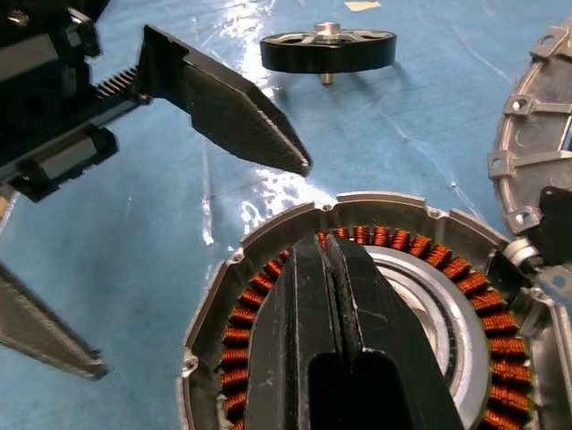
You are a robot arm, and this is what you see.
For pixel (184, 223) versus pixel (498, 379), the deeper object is pixel (184, 223).
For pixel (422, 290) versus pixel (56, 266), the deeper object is pixel (56, 266).
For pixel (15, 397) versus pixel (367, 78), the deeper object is pixel (367, 78).
